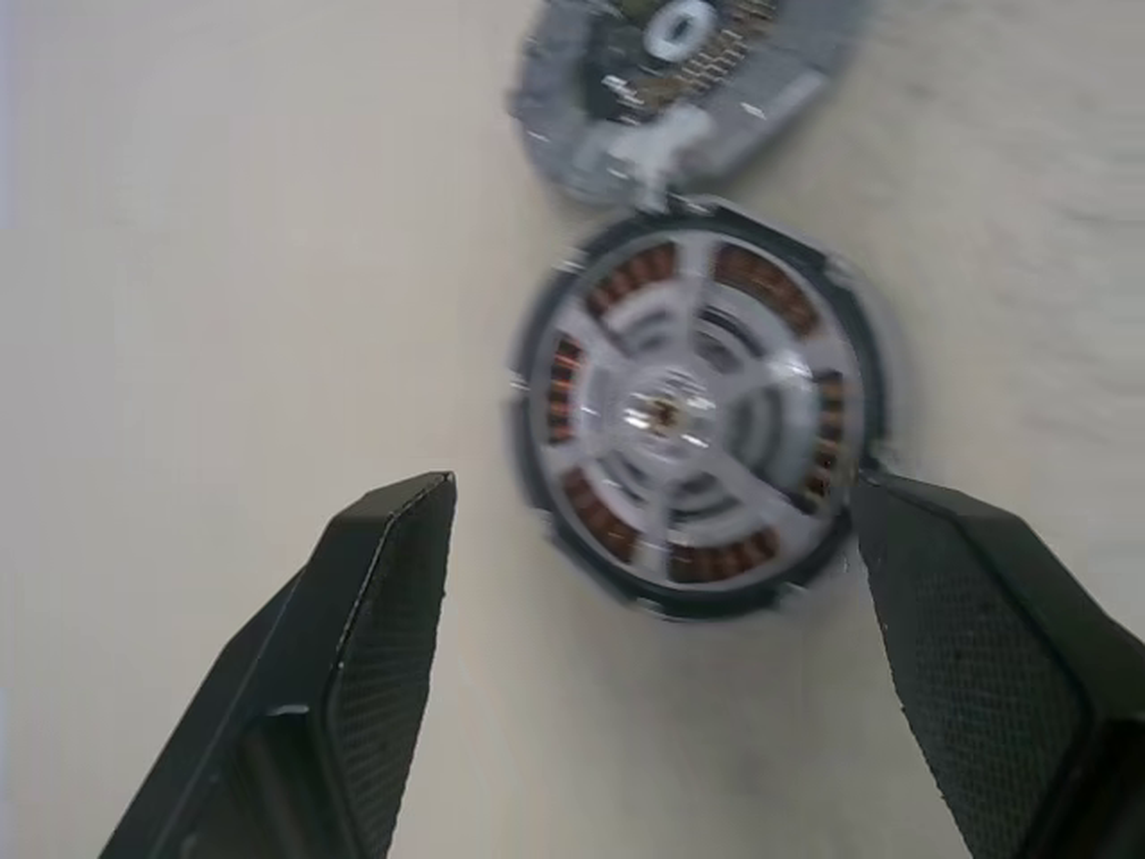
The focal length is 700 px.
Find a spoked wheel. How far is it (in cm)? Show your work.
Pixel: (698, 410)
Edge pixels: (615, 589), (776, 231)
Size in the image = √((776 - 615)² + (589 - 231)²) = 393 px
True size ≈ 8.2 cm
Distance = focal length × true size / size in the image = 700 × 8.2 / 393 = 14.6 cm
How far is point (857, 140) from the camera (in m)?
0.138
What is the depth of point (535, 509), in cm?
16.7
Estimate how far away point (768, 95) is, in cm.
13.5
